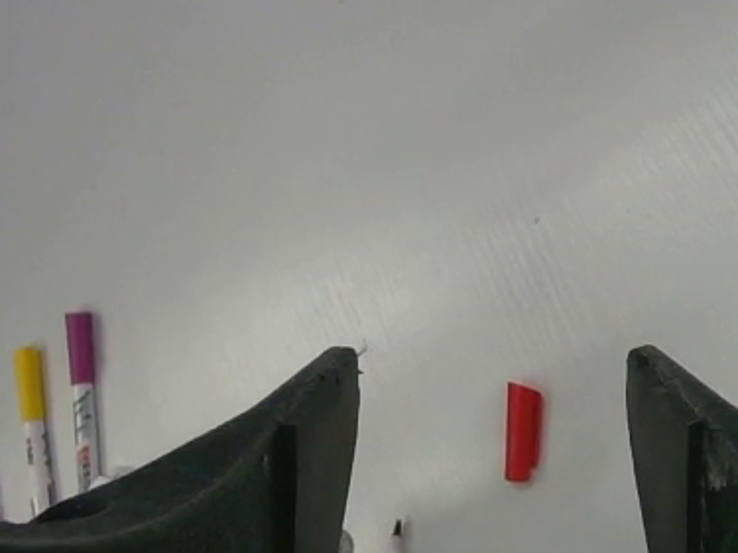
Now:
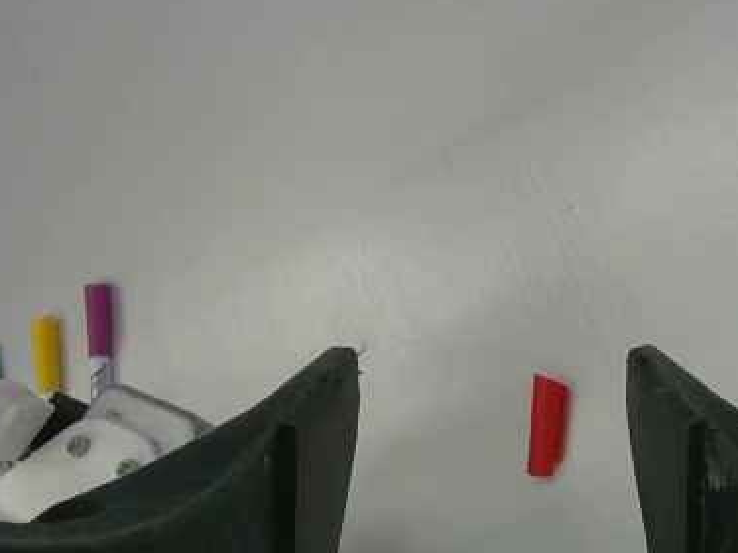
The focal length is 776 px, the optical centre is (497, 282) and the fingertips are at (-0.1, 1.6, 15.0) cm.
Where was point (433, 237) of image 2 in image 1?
[407, 253]
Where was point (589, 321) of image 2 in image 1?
[560, 330]
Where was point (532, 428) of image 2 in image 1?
[507, 435]
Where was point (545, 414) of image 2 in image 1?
[520, 421]
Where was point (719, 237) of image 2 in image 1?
[683, 244]
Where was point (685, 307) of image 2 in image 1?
[653, 314]
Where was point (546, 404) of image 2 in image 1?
[520, 411]
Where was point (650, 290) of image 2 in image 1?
[618, 298]
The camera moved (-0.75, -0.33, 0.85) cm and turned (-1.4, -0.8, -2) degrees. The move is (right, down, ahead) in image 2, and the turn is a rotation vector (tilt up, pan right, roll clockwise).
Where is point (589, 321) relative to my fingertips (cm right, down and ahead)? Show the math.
In image 1: (560, 330)
Lens distortion: small
Without the rotation = (560, 330) rotated by (1.4, 0.8, 2) degrees = (569, 313)
Parallax in x = 569 − 589 = -20 px
Pixels from centre = 569 − 497 = 72 px
Depth = (focal length × move right − pixels from centre × move ahead) ÷ parallax = (776 × (-0.75) − 72 × 0.85) ÷ (-20) = (-582 − 61.2) ÷ (-20) = -643.2 ÷ (-20) = 32.2 cm
Right of the camera = (x − centre x) × depth ÷ focal length = (589 − 497) × 32.2 ÷ 776 = 3.8 cm
Down from the camera = (y − centre y) × depth ÷ focal length = (321 − 282) × 32.2 ÷ 776 = 1.6 cm
From the fingertips = (right, down, depth) − fingertips = (3.8, 1.6, 32.2) − (-0.1, 1.6, 15.0) = (3.9, 0.0, 17.2) cm
Between the fingers? no
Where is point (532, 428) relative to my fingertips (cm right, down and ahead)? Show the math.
In image 1: (507, 435)
Lens distortion: small
Without the rotation = (507, 435) rotated by (1.4, 0.8, 2) degrees = (513, 416)
Parallax in x = 513 − 532 = -19 px
Pixels from centre = 513 − 497 = 16 px
Depth = (focal length × move right − pixels from centre × move ahead) ÷ parallax = (776 × (-0.75) − 16 × 0.85) ÷ (-19) = (-582 − 13.6) ÷ (-19) = -595.6 ÷ (-19) = 31.3 cm
Right of the camera = (x − centre x) × depth ÷ focal length = (532 − 497) × 31.3 ÷ 776 = 1.4 cm
Down from the camera = (y − centre y) × depth ÷ focal length = (428 − 282) × 31.3 ÷ 776 = 5.9 cm
From the fingertips = (right, down, depth) − fingertips = (1.4, 5.9, 31.3) − (-0.1, 1.6, 15.0) = (1.5, 4.3, 16.3) cm
Between the fingers? no
